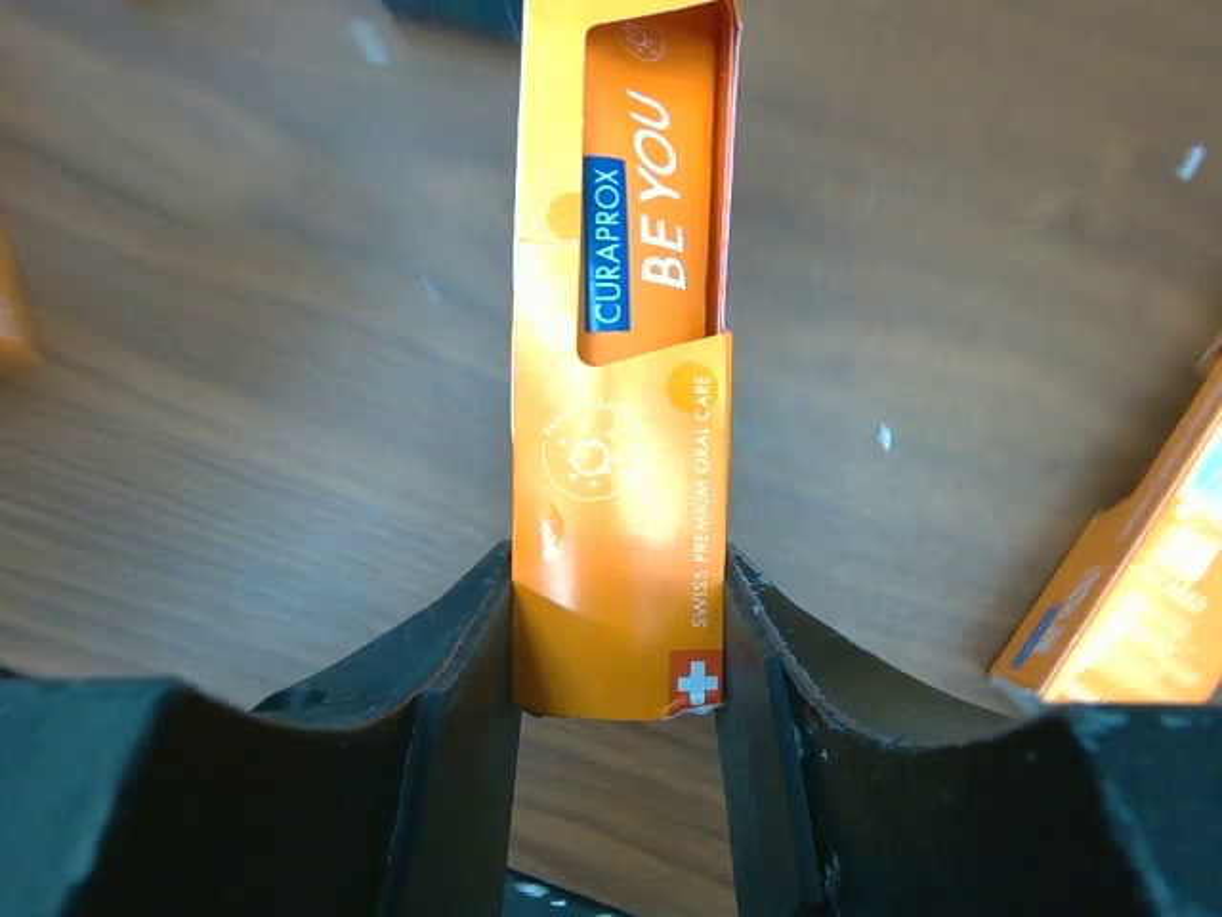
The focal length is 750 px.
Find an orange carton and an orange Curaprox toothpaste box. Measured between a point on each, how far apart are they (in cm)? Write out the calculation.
Orange carton: at (1121, 629), depth ≈ 19.4 cm
Orange Curaprox toothpaste box: at (625, 119), depth ≈ 12.9 cm
Difference in the image plane ≈ 16.5 cm
Depth difference = 19.4 - 12.9 = 6.5 cm
Total distance = √(difference in the image plane² + depth difference²) = √(16.5² + 6.5²) = 17.7 cm
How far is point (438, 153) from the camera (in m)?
0.24
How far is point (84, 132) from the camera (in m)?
0.24
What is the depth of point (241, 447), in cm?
23.4
